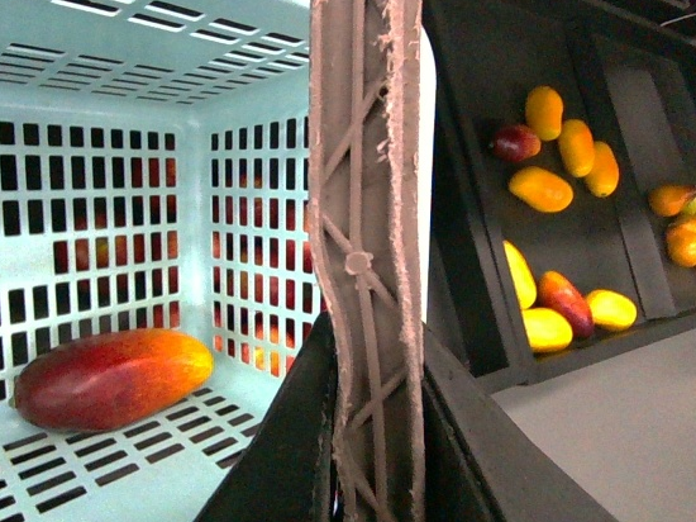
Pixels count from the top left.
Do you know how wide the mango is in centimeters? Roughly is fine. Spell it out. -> six centimetres
